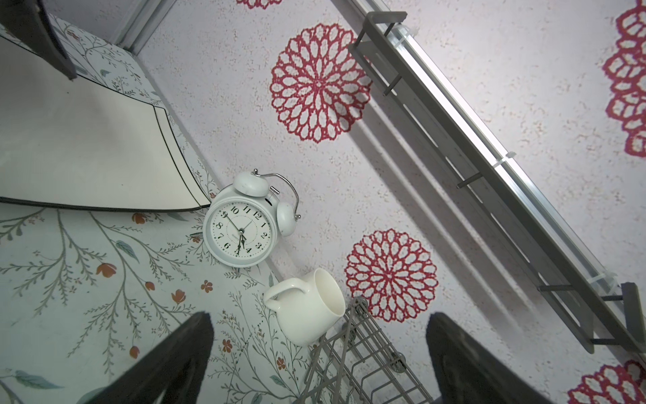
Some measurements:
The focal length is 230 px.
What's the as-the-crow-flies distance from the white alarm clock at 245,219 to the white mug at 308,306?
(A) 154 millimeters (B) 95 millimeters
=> A
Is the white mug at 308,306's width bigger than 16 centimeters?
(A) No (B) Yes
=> A
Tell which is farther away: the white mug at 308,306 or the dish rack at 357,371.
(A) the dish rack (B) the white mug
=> A
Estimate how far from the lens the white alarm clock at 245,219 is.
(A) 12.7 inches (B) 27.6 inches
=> A
